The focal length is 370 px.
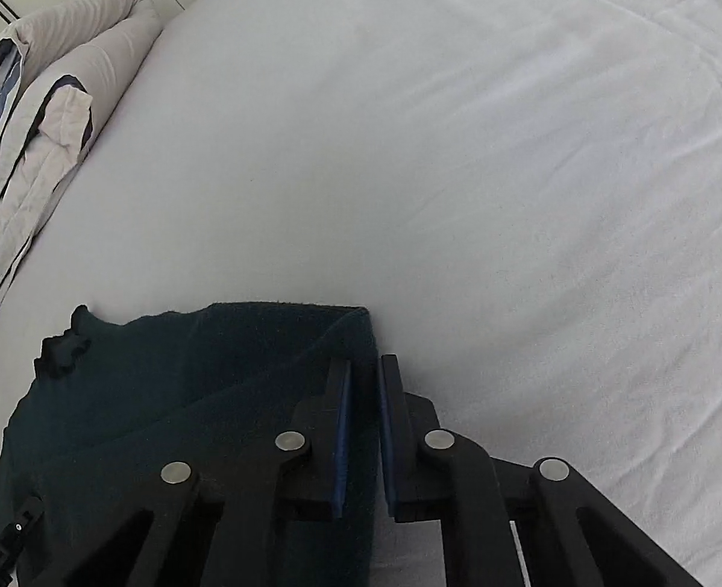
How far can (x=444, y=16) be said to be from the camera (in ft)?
0.626

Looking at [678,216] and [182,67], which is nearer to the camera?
[678,216]

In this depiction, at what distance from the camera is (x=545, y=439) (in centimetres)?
10.6

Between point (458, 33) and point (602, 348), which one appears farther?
point (458, 33)

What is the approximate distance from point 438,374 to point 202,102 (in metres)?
0.326

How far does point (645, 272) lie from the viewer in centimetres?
10.5

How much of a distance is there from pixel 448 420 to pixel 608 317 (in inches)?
2.67

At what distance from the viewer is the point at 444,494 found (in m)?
0.067

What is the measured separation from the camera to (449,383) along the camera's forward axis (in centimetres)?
12.7

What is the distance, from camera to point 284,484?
0.228 ft

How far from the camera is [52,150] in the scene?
41.7cm

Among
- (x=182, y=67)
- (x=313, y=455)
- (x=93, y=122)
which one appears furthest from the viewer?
(x=93, y=122)

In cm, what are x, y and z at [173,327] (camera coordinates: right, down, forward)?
(-10.2, 1.9, 18.4)

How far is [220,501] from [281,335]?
10.0cm

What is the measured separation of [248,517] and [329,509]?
17 millimetres

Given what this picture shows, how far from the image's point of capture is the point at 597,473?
93 millimetres

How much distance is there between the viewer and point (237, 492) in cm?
6.2

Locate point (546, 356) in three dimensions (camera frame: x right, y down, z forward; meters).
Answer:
(0.064, 0.022, 0.116)

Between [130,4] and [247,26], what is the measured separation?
3.586ft

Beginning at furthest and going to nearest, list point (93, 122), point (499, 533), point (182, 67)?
point (93, 122), point (182, 67), point (499, 533)

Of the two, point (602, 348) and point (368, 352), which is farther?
point (368, 352)

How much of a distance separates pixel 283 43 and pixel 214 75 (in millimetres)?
96

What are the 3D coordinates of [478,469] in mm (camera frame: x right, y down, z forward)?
(24, 37, 68)
